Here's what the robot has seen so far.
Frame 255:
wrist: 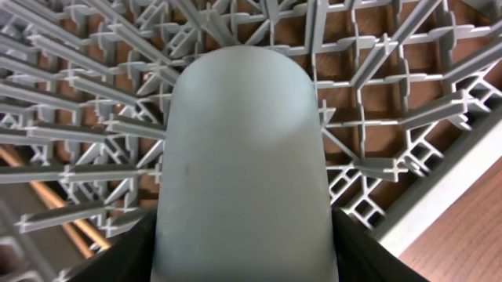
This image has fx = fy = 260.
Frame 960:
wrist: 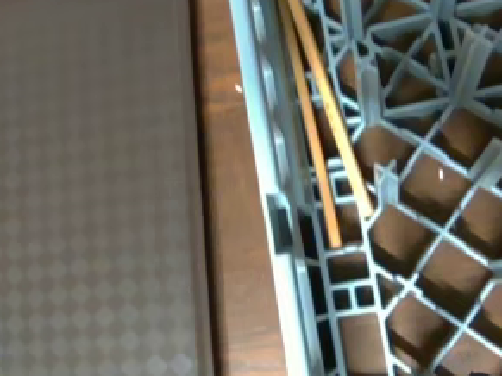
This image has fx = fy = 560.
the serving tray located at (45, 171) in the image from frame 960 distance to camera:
0.41 m
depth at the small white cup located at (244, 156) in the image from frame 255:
0.08 m
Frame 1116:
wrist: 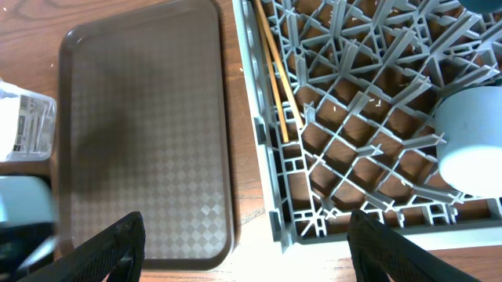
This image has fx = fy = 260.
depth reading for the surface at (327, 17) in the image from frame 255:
0.24 m
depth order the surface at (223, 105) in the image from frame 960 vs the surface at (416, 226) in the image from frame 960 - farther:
the surface at (223, 105) in the image from frame 960
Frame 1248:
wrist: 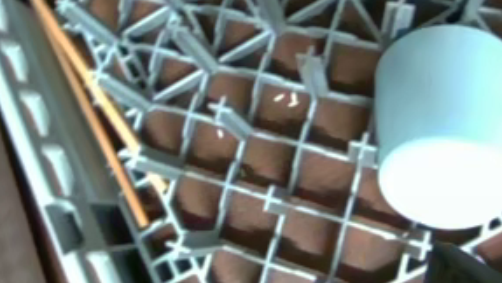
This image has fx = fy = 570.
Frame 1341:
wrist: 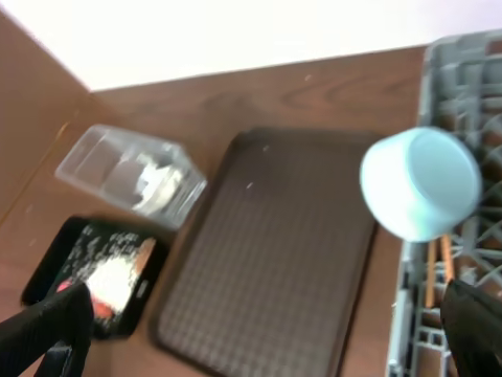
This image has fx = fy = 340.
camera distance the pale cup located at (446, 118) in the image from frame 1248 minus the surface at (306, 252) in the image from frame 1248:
-0.11 m
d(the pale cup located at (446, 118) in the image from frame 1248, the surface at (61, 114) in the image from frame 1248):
0.24 m
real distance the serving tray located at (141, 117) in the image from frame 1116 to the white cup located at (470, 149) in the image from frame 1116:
0.41 m
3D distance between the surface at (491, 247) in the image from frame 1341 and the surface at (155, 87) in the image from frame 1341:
0.84 m
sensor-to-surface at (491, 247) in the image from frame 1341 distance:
0.37 m
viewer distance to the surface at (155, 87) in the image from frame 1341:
0.92 m
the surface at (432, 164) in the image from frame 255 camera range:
0.21 m
